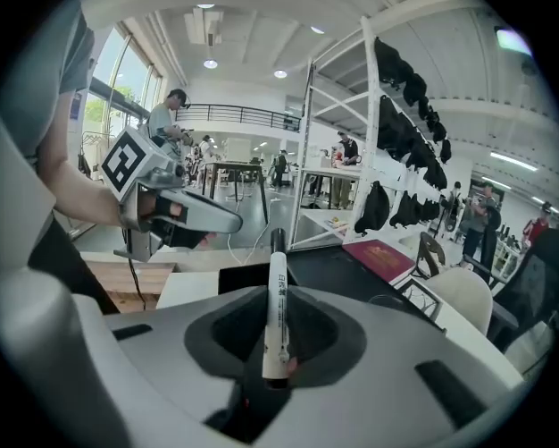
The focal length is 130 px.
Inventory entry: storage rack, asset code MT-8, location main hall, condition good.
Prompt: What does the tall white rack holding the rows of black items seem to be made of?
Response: Metal

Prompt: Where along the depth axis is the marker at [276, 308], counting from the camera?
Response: 0.10 metres

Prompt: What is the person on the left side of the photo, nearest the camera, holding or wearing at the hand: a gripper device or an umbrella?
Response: A gripper device

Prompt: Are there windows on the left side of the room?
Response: Yes, there are.

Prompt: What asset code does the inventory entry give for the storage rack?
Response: The asset code for the storage rack is MT-8.

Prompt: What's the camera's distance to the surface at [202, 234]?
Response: 0.18 metres

